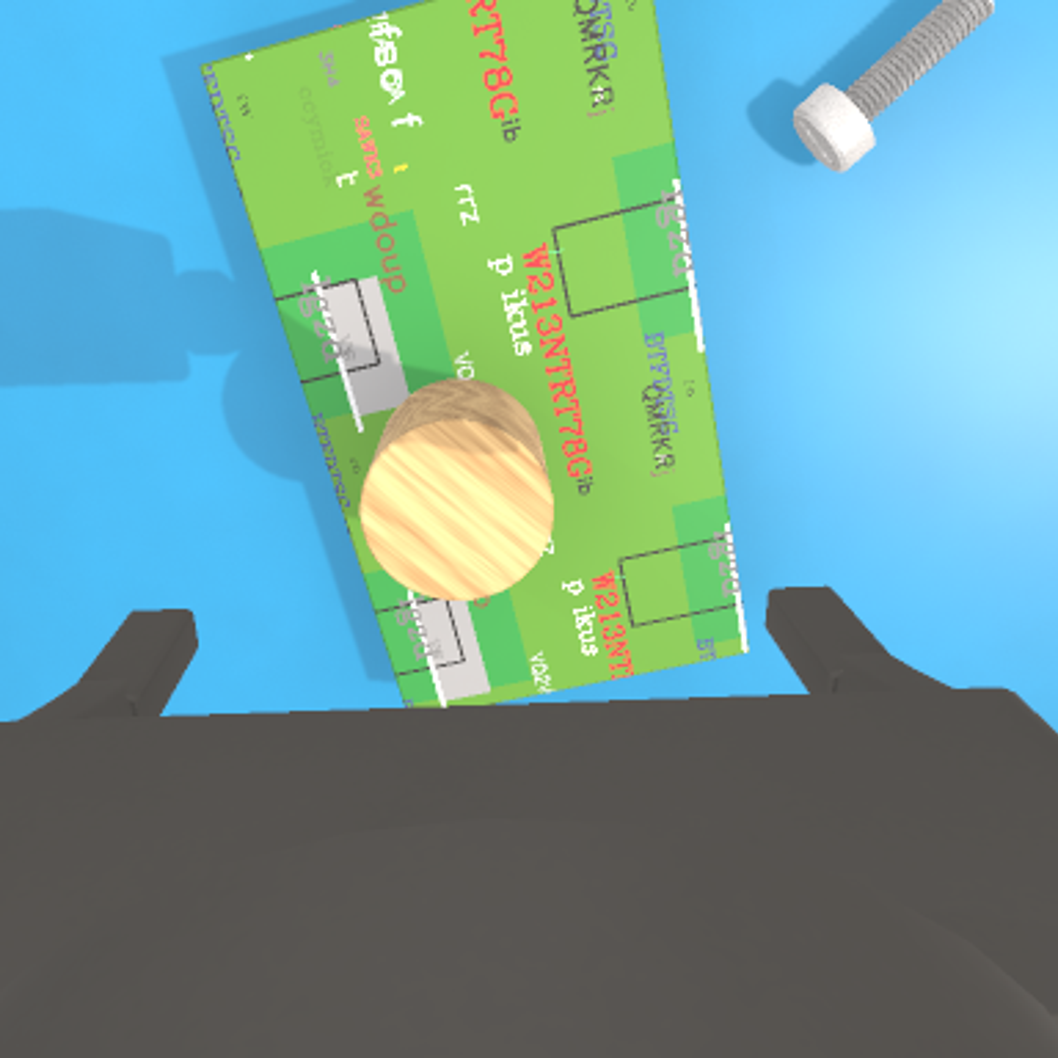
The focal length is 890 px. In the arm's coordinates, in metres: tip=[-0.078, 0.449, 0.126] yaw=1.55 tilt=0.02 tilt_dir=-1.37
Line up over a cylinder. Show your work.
Cylinder: at (458, 491)
Going straight down, the gripper lands at: (481, 484)
Error right in the image ≈ -0.005 m
Error up in the image ≈ -0.001 m
Image right, in the arm's axes = (cos(yaw), sin(yaw)) = (cos(1.55), sin(1.55)) = (0.021, 1.000)
Image up, in the arm's axes = (-sin(yaw), cos(yaw)) = (-1.000, 0.021)
Move = error right · image right + error up · image up = -0.005 · (0.021, 1.000) + (-0.001) · (-1.000, 0.021) = (0.001, -0.005) m
Goal = tip + move = (-0.078, 0.449) + (0.001, -0.005) = (-0.077, 0.444) m
Length of the move = √(0.001² + (-0.005)²) = 0.005 m
Lined up before the move (within 0.02 m)? 0.005 < 0.02, so yes
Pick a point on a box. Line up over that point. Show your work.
Box: at (516, 279)
Going straight down, the gripper lands at: (481, 484)
Error right in the image ≈ 0.010 m
Error up in the image ≈ 0.038 m
Image right, in the arm's axes = (cos(yaw), sin(yaw)) = (cos(1.55), sin(1.55)) = (0.021, 1.000)
Image up, in the arm's axes = (-sin(yaw), cos(yaw)) = (-1.000, 0.021)
Move = error right · image right + error up · image up = 0.010 · (0.021, 1.000) + 0.038 · (-1.000, 0.021) = (-0.038, 0.011) m
Goal = tip + move = (-0.078, 0.449) + (-0.038, 0.011) = (-0.116, 0.460) m
Length of the move = √((-0.038)² + 0.011²) = 0.040 m
Lined up before the move (within 0.02 m)? 0.040 ≥ 0.02, so no
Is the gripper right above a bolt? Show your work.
Bolt: at (847, 114)
Going straight down, the gripper lands at: (481, 484)
Error right in the image ≈ 0.086 m
Error up in the image ≈ 0.071 m
Image right, in the arm's axes = (cos(yaw), sin(yaw)) = (cos(1.55), sin(1.55)) = (0.021, 1.000)
Image up, in the arm's axes = (-sin(yaw), cos(yaw)) = (-1.000, 0.021)
Move = error right · image right + error up · image up = 0.086 · (0.021, 1.000) + 0.071 · (-1.000, 0.021) = (-0.069, 0.087) m
Goal = tip + move = (-0.078, 0.449) + (-0.069, 0.087) = (-0.147, 0.536) m
Length of the move = √((-0.069)² + 0.087²) = 0.111 m
Lined up (within 0.02 m)? 0.111 ≥ 0.02, so no
